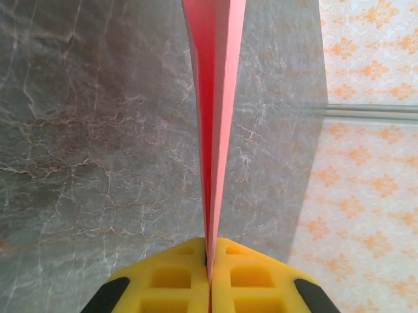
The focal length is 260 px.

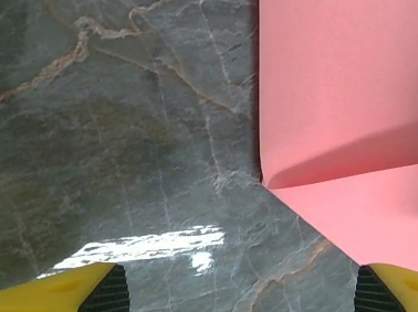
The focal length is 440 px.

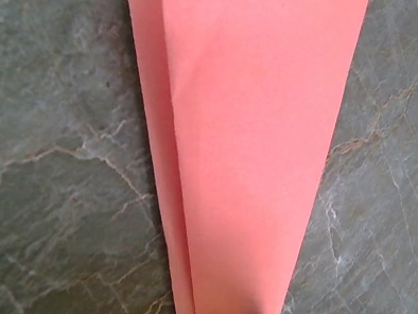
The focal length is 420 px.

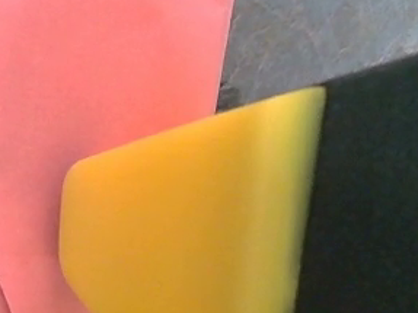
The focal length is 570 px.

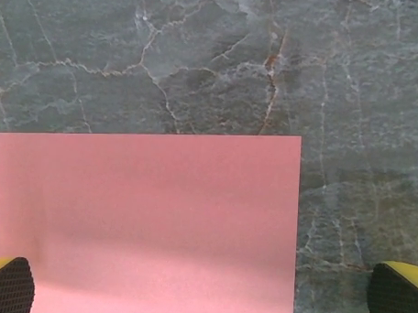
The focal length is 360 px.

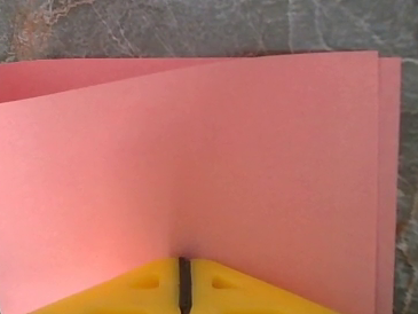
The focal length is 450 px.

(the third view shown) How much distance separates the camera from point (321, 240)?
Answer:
10.7 centimetres
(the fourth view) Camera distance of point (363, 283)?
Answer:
4.5 centimetres
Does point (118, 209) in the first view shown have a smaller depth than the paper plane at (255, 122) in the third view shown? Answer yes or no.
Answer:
no
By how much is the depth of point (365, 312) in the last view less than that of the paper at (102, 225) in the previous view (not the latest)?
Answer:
2.1 centimetres
